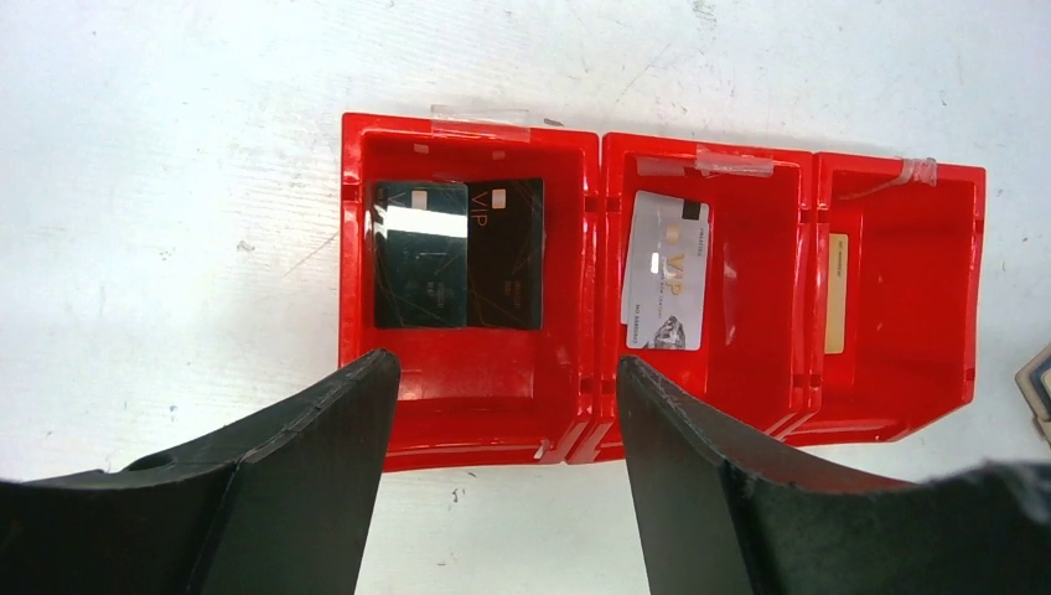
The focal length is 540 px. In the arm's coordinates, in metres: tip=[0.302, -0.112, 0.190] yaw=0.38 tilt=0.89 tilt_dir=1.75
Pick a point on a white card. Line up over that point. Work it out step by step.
White card: at (666, 267)
Spot straight below the gripper: (445, 325)
Gap right in the picture ≈ 0.145 m
Gap up in the picture ≈ 0.038 m
Picture right, in the arm's axes = (cos(yaw), sin(yaw)) = (cos(0.38), sin(0.38)) = (0.929, 0.371)
Picture up, in the arm's axes = (-sin(yaw), cos(yaw)) = (-0.371, 0.929)
Move = gap right × picture right + gap up × picture up = 0.145 × (0.929, 0.371) + 0.038 × (-0.371, 0.929) = (0.121, 0.089) m
New position = tip + move = (0.302, -0.112) + (0.121, 0.089) = (0.423, -0.023) m
Distance to move = √(0.121² + 0.089²) = 0.150 m
Lined up before moving (within 0.02 m)? 0.150 ≥ 0.02, so no
